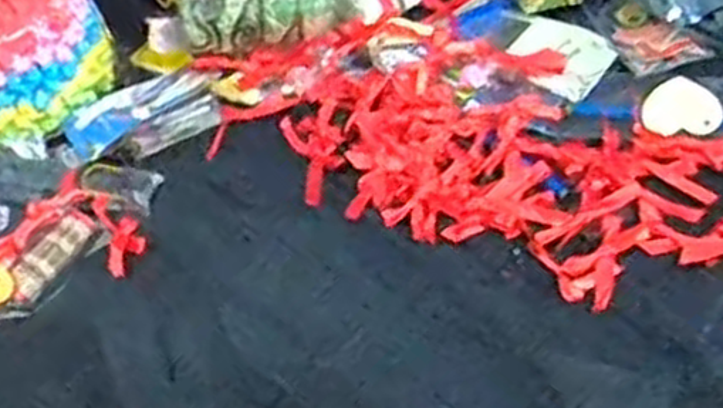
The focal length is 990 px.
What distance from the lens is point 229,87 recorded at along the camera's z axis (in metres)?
0.71

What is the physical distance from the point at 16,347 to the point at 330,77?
10.79 inches

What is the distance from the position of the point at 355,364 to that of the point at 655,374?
0.521 feet

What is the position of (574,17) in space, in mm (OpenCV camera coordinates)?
(154, -134, 720)

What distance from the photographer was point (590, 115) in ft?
2.10

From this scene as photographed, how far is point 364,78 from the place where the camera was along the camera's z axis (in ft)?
2.23

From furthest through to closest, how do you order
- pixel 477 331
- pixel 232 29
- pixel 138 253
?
pixel 232 29, pixel 138 253, pixel 477 331

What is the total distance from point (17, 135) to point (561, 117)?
14.18 inches

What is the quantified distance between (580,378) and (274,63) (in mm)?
322

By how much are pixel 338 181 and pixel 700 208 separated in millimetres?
221

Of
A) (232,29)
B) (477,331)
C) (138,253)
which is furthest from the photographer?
(232,29)

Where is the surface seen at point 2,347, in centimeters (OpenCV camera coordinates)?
(-20.3, 8.1, 56.0)

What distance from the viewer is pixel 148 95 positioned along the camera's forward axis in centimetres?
67.5

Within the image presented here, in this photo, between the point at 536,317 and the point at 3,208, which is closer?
the point at 536,317

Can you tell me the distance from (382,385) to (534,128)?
213 mm

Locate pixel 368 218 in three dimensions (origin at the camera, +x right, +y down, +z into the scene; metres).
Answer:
(0.004, 0.009, 0.592)

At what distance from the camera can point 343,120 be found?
659 mm

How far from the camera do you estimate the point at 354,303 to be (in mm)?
549

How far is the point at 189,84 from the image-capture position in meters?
0.68

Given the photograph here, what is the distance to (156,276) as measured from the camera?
0.59 m

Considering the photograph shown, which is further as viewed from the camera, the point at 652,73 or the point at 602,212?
the point at 652,73

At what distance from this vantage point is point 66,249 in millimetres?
601
